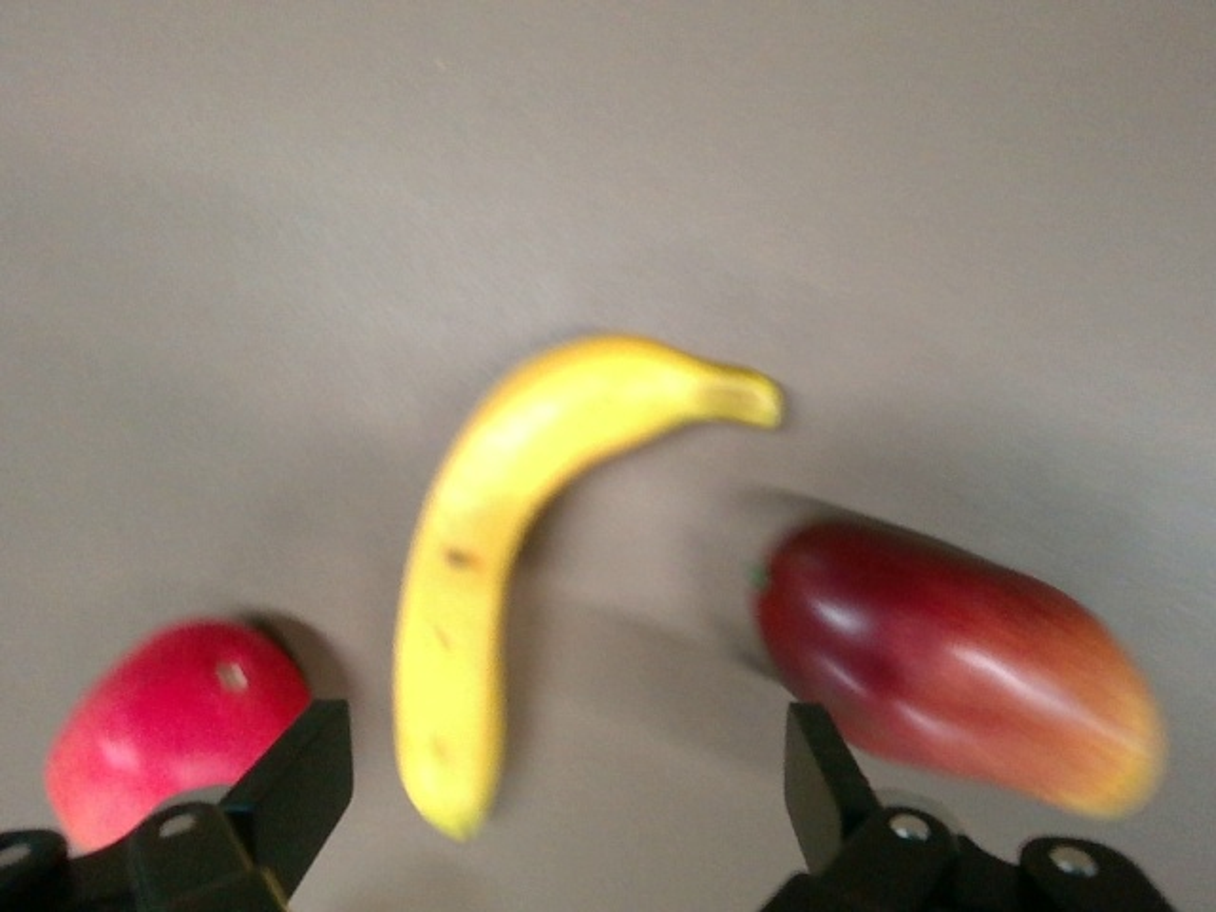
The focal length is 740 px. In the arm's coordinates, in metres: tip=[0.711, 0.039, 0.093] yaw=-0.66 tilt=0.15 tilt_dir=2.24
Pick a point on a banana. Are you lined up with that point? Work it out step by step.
Banana: pixel (496, 551)
Spot straight below the gripper: (625, 623)
Error right in the image ≈ -0.037 m
Error up in the image ≈ 0.031 m
Image right, in the arm's axes = (cos(yaw), sin(yaw)) = (cos(-0.66), sin(-0.66)) = (0.790, -0.613)
Image up, in the arm's axes = (-sin(yaw), cos(yaw)) = (0.613, 0.790)
Move = error right × image right + error up × image up = -0.037 × (0.790, -0.613) + 0.031 × (0.613, 0.790) = (-0.010, 0.047) m
Target = tip + move = (0.711, 0.039) + (-0.010, 0.047) = (0.701, 0.086) m
Distance to move = √((-0.010)² + 0.047²) = 0.048 m
Lined up (within 0.02 m)? 0.048 ≥ 0.02, so no
